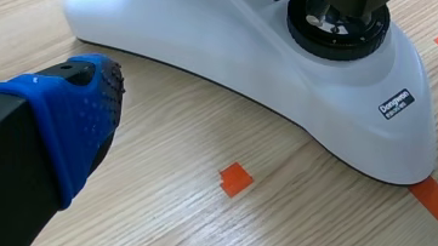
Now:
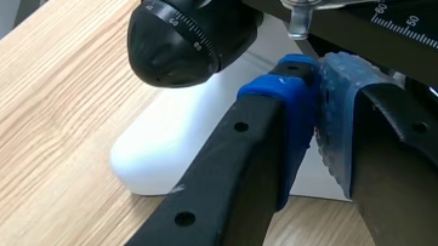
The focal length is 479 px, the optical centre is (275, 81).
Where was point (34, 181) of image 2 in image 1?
[5, 10]
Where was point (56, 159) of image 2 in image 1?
[28, 1]
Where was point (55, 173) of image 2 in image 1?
[23, 10]
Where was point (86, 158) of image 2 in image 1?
[52, 7]
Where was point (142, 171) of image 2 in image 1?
[84, 15]
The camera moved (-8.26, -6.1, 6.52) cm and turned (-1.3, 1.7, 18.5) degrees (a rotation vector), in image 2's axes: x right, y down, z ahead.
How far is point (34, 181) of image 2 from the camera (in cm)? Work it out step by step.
Same point in image 1: (5, 10)
Lens distortion: small
With the camera's turn undone = (5, 10) rotated by (1.3, -1.7, -18.5) degrees = (-25, 91)
Parallax in y = 91 - 181 = -90 px
Pixels from centre = 91 - 81 = 10 px
Depth = (focal length × move down - pixels from centre × move ahead) / parallax = (479 × (-6.1) - 10 × 6.52) / (-90) = (-2921.9 - 65.2) / (-90) = -2987.1 / (-90) = 33.2 cm
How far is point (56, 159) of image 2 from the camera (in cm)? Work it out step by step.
Same point in image 1: (28, 1)
Lens distortion: small
With the camera's turn undone = (28, 1) rotated by (1.3, -1.7, -18.5) degrees = (-5, 75)
Parallax in y = 75 - 159 = -84 px
Pixels from centre = 75 - 81 = -6 px
Depth = (focal length × move down - pixels from centre × move ahead) / parallax = (479 × (-6.1) - (-6) × 6.52) / (-84) = (-2921.9 - (-39.12)) / (-84) = -2882.78 / (-84) = 34.3 cm
